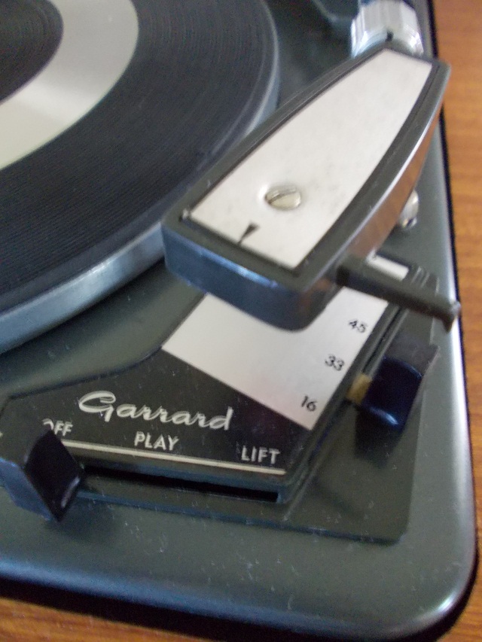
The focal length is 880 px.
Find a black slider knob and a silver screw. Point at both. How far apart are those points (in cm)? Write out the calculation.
Black slider knob: at (395, 381), depth: about 17.2 cm
Silver screw: at (409, 212), depth: about 21.1 cm
Gap in the image plane: about 3.9 cm
Depth gap = 21.1 - 17.2 = 3.9 cm
Distance = sqrt(gap in the image plane^2 + depth gap^2) = sqrt(3.9^2 + 3.9^2) = 5.5 cm
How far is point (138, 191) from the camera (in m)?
0.198
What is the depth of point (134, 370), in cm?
18.7
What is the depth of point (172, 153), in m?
0.206
